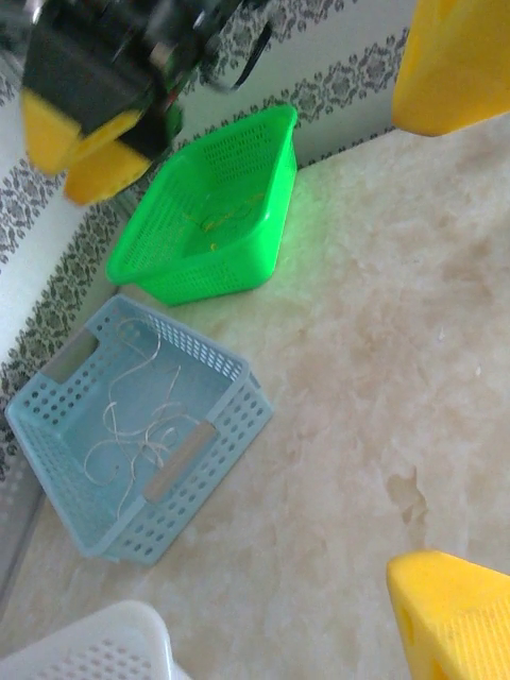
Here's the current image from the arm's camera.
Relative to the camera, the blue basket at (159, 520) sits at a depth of 15 in.
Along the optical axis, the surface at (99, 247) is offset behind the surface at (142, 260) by 6 in.
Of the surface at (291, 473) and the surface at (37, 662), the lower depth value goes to the surface at (37, 662).
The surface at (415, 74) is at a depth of 3 in.
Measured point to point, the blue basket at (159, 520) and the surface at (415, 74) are 15 in apart.
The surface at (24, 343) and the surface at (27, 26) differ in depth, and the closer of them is the surface at (27, 26).
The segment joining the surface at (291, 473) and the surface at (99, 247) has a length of 24 in.
